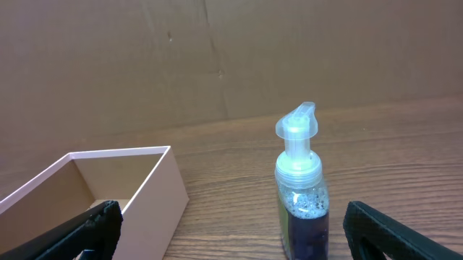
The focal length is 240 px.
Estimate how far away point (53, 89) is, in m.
0.657
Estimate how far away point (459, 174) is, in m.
0.331
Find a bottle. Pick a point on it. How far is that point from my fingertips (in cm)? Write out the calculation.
Where the fingertips would meet: pixel (228, 215), depth: about 9.5 cm
Bottle: pixel (302, 190), depth: about 20.3 cm
Ahead = object depth - fingertip depth = 20.3 - 9.5 = 10.8 cm
Right of the fingertips: about 6.4 cm
Down from the fingertips: about 1.8 cm
Straight-line distance = sqrt(ahead^2 + right^2 + down^2) = sqrt(10.8^2 + 6.4^2 + 1.8^2) = 12.7 cm
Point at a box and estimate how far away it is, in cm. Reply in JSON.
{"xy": [131, 176], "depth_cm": 38.2}
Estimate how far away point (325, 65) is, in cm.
54.9
